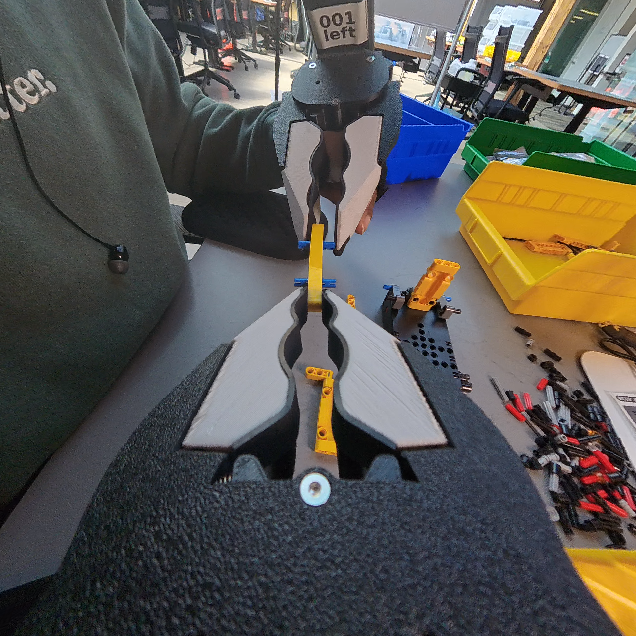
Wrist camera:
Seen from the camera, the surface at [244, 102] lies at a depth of 307 cm.
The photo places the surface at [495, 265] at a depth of 33 cm.
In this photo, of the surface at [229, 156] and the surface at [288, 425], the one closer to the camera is the surface at [288, 425].
